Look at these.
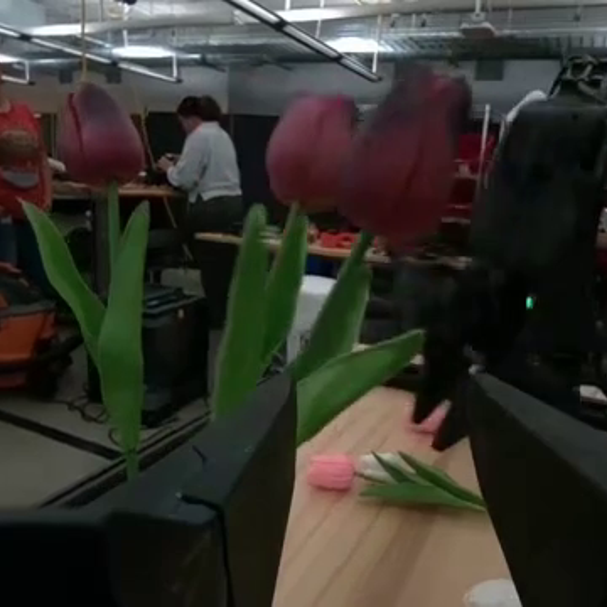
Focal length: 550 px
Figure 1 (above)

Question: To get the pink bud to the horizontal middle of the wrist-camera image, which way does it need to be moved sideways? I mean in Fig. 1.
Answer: right

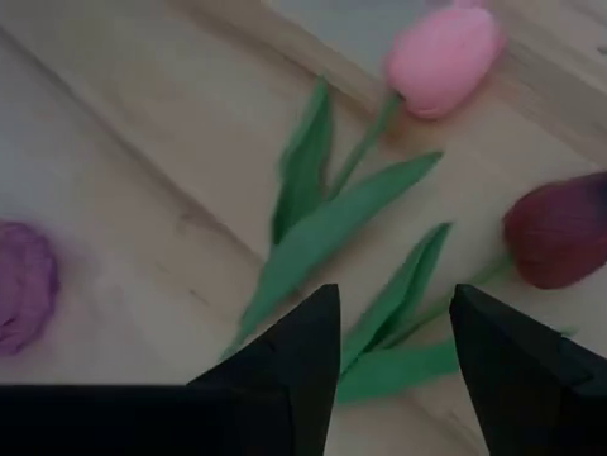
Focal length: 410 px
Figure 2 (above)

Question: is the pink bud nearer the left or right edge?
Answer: right

